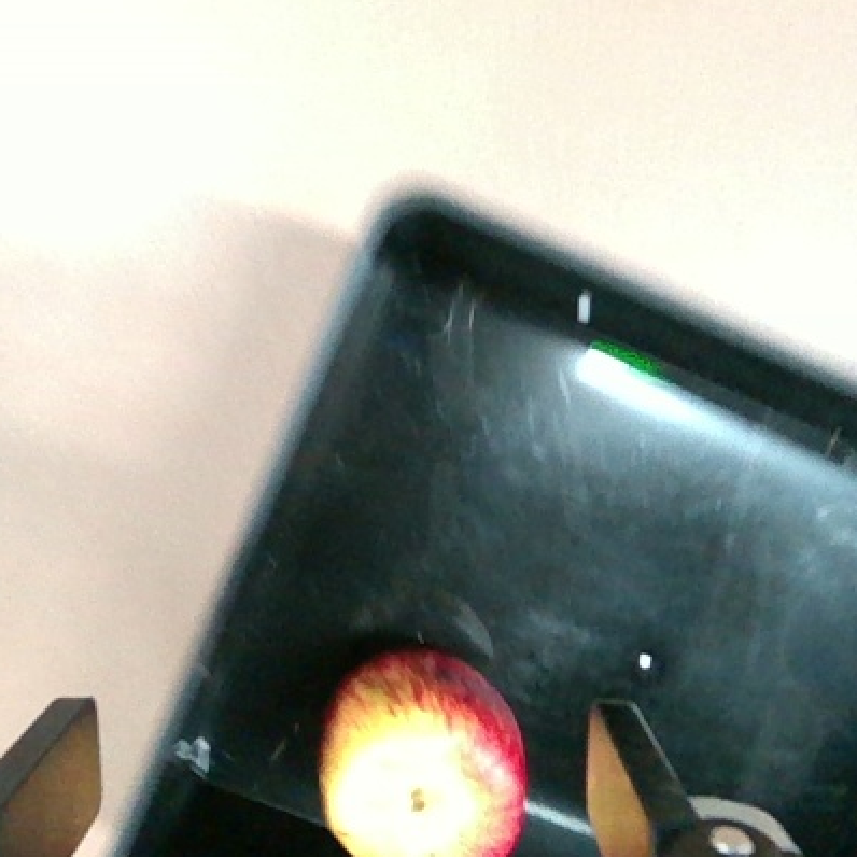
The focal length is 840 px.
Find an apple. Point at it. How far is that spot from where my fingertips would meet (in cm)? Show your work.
Where the fingertips would meet: at (344, 746), depth ≈ 16.4 cm
Apple: at (420, 771), depth ≈ 26.1 cm
Forward = object depth - fingertip depth = 26.1 - 16.4 = 9.7 cm
Right of the fingertips ≈ 1.8 cm
Down from the fingertips ≈ 4.5 cm
Straight-line distance = √(forward² + right² + down²) = √(9.7² + 1.8² + 4.5²) = 10.8 cm
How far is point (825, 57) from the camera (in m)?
0.297
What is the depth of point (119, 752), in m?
0.331
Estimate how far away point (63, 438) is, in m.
0.314
